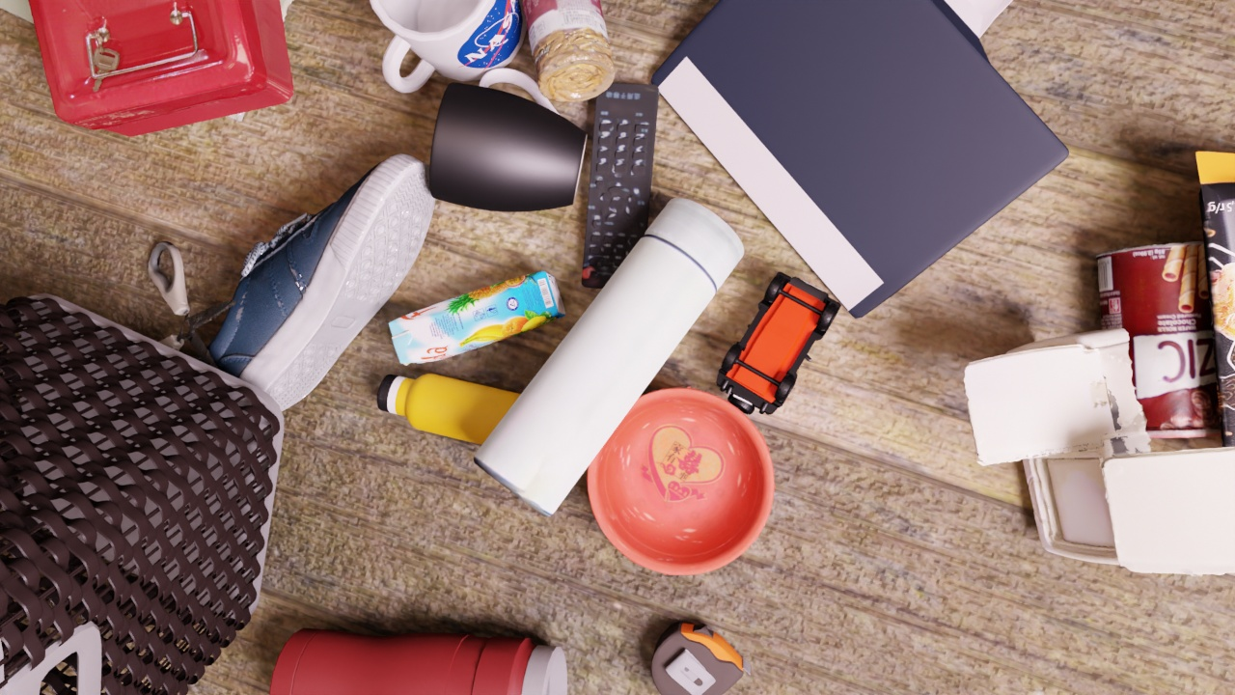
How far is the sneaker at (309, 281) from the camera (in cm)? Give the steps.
Edges: (415, 159), (236, 376)
Actual size across the view ≈ 20.9 cm
Apparent size = √((415 - 236)² + (376 - 159)²) = 281 px
Focal length ≈ 890 px
Depth = focal length × actual size / apparent size = 890 × 20.9 / 281 = 66.2 cm
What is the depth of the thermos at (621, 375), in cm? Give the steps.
Edges: (715, 214), (510, 489)
Actual size across the view ≈ 23.4 cm
Apparent size = √((715 - 510)² + (489 - 214)²) = 343 px
Depth = focal length × actual size / apparent size = 890 × 23.4 / 343 = 60.7 cm
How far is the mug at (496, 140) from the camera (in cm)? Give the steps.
Edges: (433, 139), (582, 165)
Actual size across the view ≈ 11.0 cm
Apparent size = √((582 - 433)² + (165 - 139)²) = 151 px
Depth = focal length × actual size / apparent size = 890 × 11.0 / 151 = 64.8 cm
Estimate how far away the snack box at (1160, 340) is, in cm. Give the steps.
Edges: (1149, 244), (1169, 438)
Actual size across the view ≈ 12.6 cm
Apparent size = √((1169 - 1149)² + (438 - 244)²) = 195 px
Depth = focal length × actual size / apparent size = 890 × 12.6 / 195 = 57.5 cm
